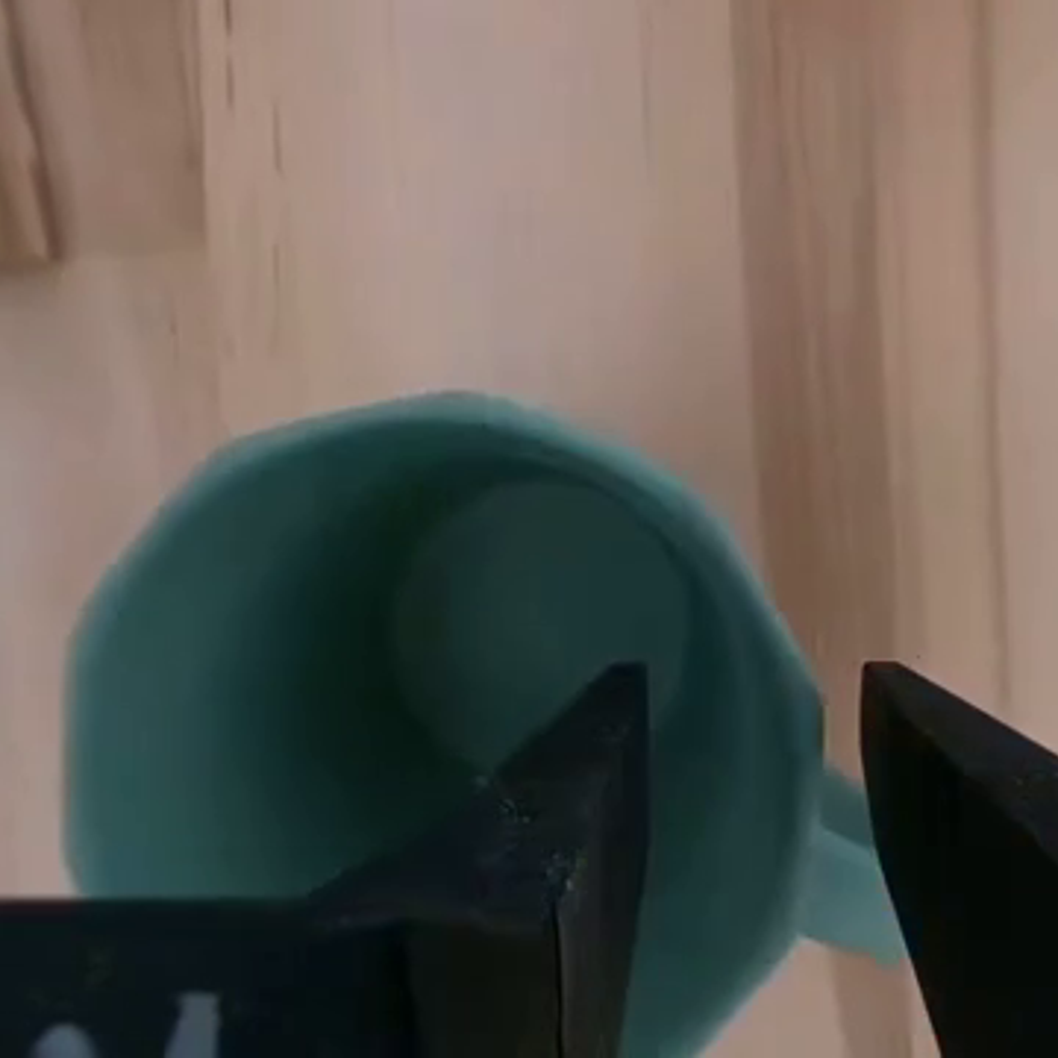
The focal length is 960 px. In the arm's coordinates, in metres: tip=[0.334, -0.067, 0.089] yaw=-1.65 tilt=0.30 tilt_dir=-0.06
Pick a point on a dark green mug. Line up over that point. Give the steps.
Dark green mug: pixel (330, 706)
Spot straight below the gripper: (765, 697)
Error right in the image ~ -0.069 m
Error up in the image ~ -0.015 m
Image right, in the arm's axes = (cos(yaw), sin(yaw)) = (cos(-1.65), sin(-1.65)) = (-0.079, -0.997)
Image up, in the arm's axes = (-sin(yaw), cos(yaw)) = (0.997, -0.079)
Move = error right * image right + error up * image up = -0.069 * (-0.079, -0.997) + (-0.015) * (0.997, -0.079) = (-0.010, 0.070) m
Target = tip + move = (0.334, -0.067) + (-0.010, 0.070) = (0.324, 0.003) m
Length of the move = sqrt((-0.010)**2 + 0.070**2) = 0.071 m
Already lined up (within 0.02 m)? 0.071 >= 0.02, so no
